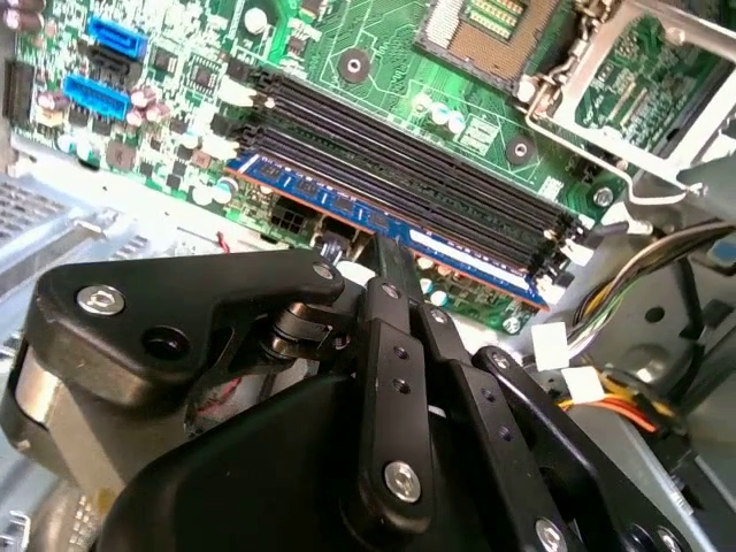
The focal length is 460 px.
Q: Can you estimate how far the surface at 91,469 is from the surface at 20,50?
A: 7.1 in
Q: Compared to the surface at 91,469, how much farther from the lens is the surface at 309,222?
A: 5.4 in
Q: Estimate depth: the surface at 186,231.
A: 8.5 in
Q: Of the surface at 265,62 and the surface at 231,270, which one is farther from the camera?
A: the surface at 265,62
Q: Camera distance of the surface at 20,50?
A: 6.6 in
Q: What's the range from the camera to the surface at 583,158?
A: 7.4 in
